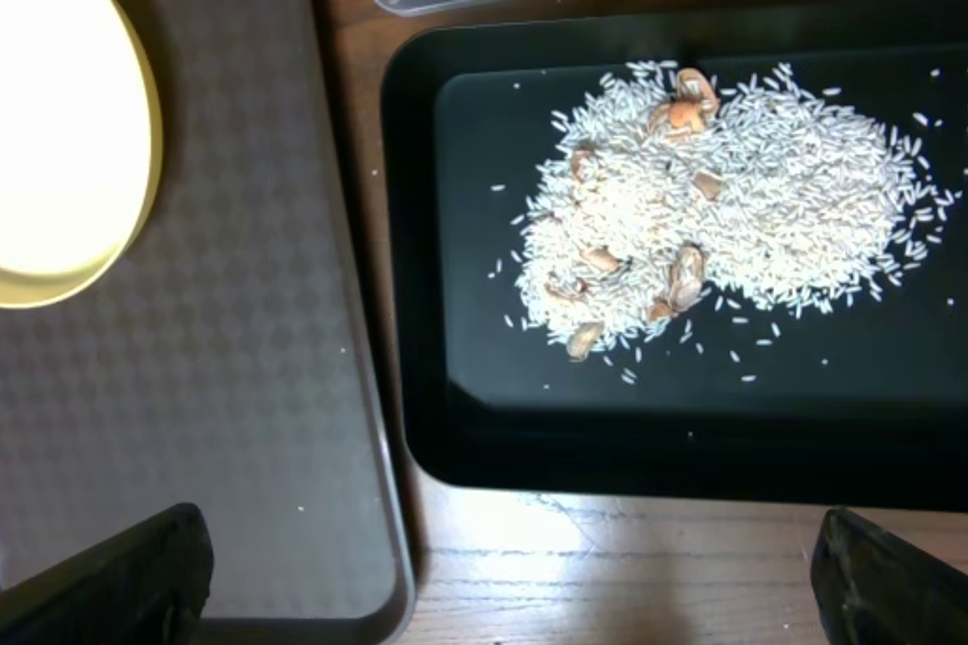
Query: In the direction the fingers point, how far is the yellow plate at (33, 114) ahead of the jaws?
A) 24 centimetres
B) 39 centimetres
Result: A
Query: Which direction, left or right, aligns the end effector with the yellow plate?
A) right
B) left
Result: B
Query: wrist view, fingers at the yellow plate, up or down?
A) up
B) down
Result: A
